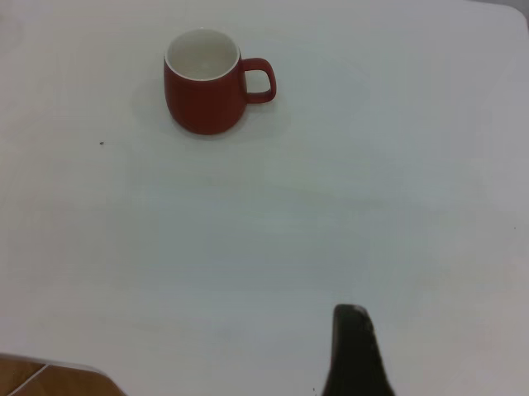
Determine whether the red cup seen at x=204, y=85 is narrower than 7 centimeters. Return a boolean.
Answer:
false
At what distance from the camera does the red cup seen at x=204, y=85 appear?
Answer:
about 19.6 inches
